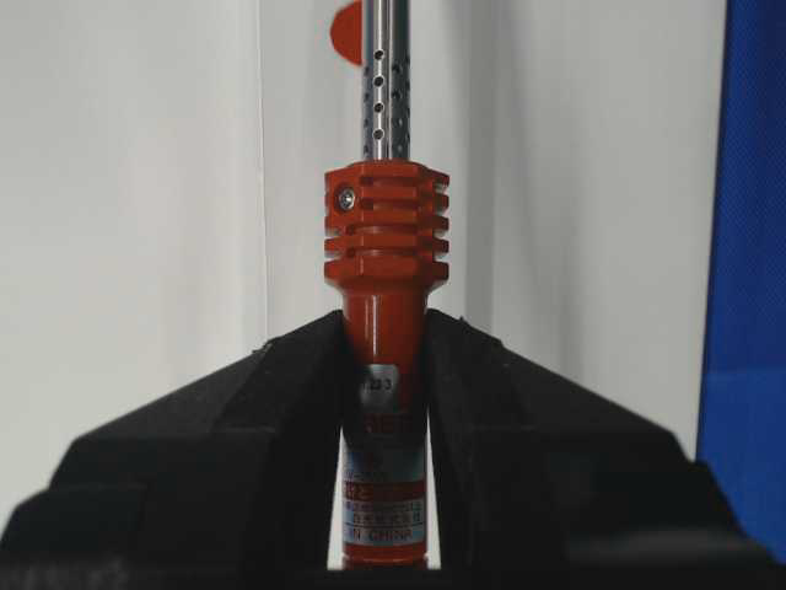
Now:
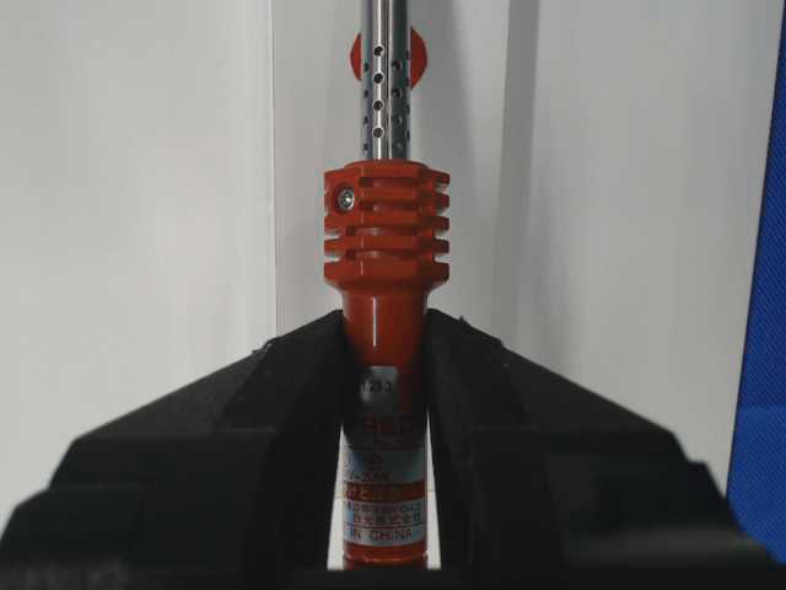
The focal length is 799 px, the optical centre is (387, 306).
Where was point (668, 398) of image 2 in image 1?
[636, 364]
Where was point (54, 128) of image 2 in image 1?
[64, 115]
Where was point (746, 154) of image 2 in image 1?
[698, 134]
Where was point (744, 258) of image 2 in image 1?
[701, 232]
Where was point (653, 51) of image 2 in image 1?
[608, 40]
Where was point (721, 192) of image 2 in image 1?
[676, 170]
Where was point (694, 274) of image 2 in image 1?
[655, 247]
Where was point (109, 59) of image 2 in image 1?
[114, 53]
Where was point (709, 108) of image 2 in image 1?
[661, 93]
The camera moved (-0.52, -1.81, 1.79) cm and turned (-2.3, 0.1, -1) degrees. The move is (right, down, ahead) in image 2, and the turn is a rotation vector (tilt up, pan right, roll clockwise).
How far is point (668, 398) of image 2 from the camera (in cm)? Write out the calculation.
Same point in image 1: (636, 364)
Lens distortion: small
Without the rotation = (636, 364) rotated by (2.3, -0.1, 1) degrees = (633, 336)
Shift in y = 336 − 398 = -62 px
Pixels from centre = 336 − 306 = 30 px
Depth = (focal length × move down − pixels from centre × move ahead) ÷ shift = (799 × (-1.81) − 30 × 1.79) ÷ (-62) = (-1446.19 − 53.7) ÷ (-62) = -1499.89 ÷ (-62) = 24.2 cm
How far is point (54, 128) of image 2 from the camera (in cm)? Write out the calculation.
Same point in image 1: (64, 115)
Lens distortion: small
Without the rotation = (64, 115) rotated by (2.3, -0.1, 1) degrees = (63, 75)
Shift in y = 75 − 128 = -53 px
Pixels from centre = 75 − 306 = -231 px
Depth = (focal length × move down − pixels from centre × move ahead) ÷ shift = (799 × (-1.81) − (-231) × 1.79) ÷ (-53) = (-1446.19 − (-413.49)) ÷ (-53) = -1032.7 ÷ (-53) = 19.5 cm
